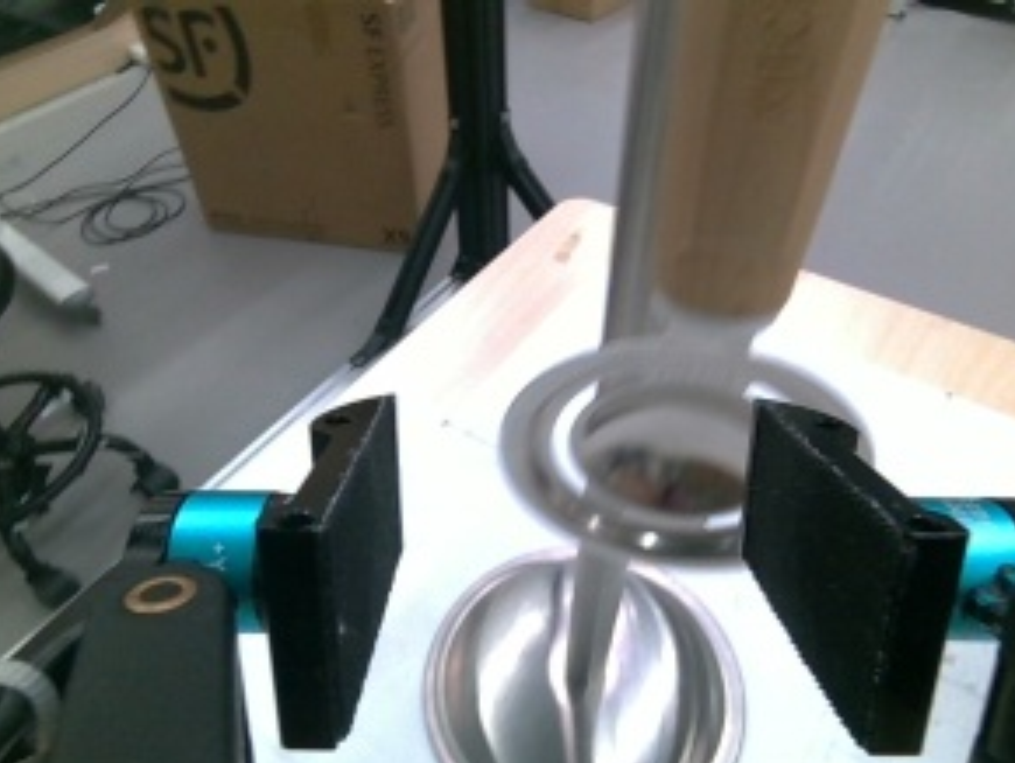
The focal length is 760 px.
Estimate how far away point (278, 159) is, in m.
1.546
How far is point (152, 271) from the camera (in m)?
1.618
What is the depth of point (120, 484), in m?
1.232
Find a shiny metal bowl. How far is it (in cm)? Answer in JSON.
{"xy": [607, 761], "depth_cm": 32.9}
